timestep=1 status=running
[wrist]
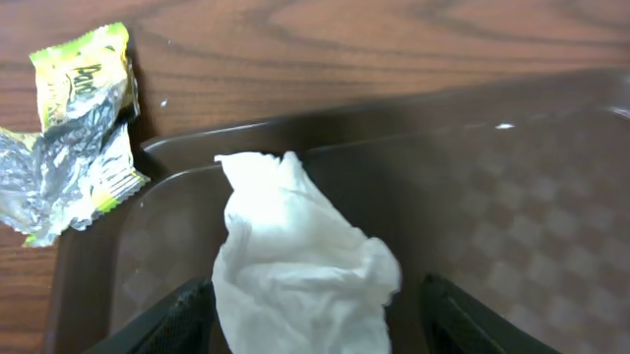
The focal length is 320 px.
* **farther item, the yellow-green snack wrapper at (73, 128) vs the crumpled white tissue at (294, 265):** The yellow-green snack wrapper
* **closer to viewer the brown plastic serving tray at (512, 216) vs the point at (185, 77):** The brown plastic serving tray at (512, 216)
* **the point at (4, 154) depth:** 14 centimeters
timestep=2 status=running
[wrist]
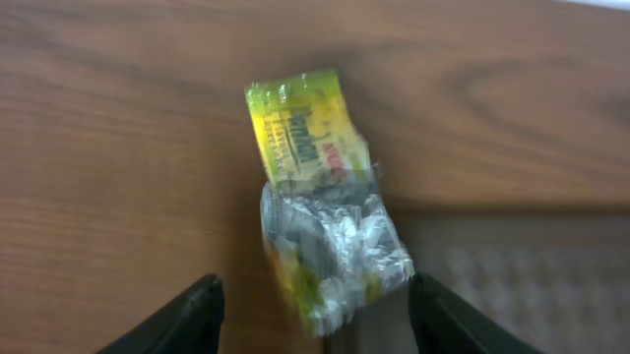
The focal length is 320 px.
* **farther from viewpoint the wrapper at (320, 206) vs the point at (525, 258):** The point at (525, 258)
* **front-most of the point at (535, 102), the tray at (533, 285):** The tray at (533, 285)
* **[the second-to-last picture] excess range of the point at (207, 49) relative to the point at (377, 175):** 4 centimeters
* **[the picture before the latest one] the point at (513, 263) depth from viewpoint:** 14 centimeters
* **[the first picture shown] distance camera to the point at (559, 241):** 14 centimeters
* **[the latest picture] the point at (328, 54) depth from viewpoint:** 21 centimeters
